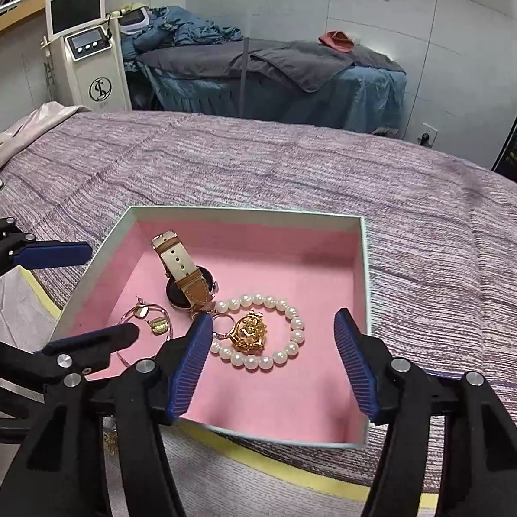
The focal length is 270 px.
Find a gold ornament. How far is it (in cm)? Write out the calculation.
Location: (249, 333)
Endpoints: (232, 329), (265, 335)
Span in the image = √((265 − 232)² + (335 − 329)²) = 34 px
Actual span ≈ 2.3 cm
Distance from the camera = focal length × actual span / span in the image = 270 × 2.3 / 34 = 18.3 cm
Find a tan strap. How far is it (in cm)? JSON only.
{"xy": [184, 268], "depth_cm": 16.0}
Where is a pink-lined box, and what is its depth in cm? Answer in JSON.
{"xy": [361, 258], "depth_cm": 16.5}
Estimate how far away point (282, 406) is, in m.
0.143
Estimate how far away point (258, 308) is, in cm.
19.2
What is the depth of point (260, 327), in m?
0.176
